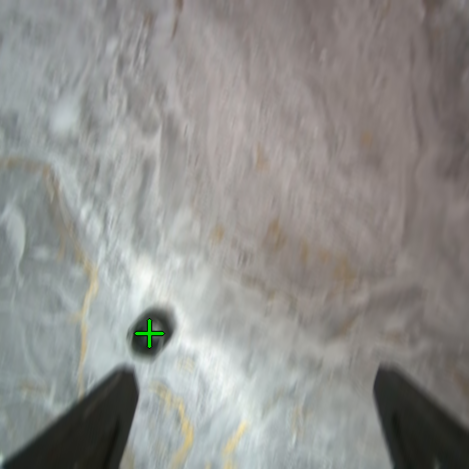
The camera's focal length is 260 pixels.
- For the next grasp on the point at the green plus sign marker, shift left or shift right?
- Should be left.
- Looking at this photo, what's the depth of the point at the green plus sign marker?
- About 5.7 inches.
